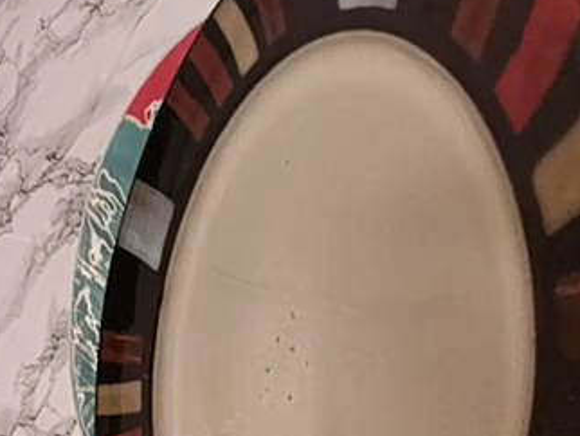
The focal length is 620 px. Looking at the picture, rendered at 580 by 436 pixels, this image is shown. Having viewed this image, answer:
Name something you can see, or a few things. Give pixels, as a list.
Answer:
- black-rimmed cream plate [359, 298]
- teal-edged plate [92, 280]

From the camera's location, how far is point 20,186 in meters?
0.370

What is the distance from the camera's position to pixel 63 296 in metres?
0.308

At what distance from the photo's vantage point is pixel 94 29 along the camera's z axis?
13.37 inches

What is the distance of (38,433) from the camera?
30.9 centimetres

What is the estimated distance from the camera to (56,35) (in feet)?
1.239

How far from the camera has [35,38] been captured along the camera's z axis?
1.325ft

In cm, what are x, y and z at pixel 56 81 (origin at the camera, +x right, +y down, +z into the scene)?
(-14.5, -8.3, 36.0)

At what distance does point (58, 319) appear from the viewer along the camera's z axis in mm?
309

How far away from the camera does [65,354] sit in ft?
0.981
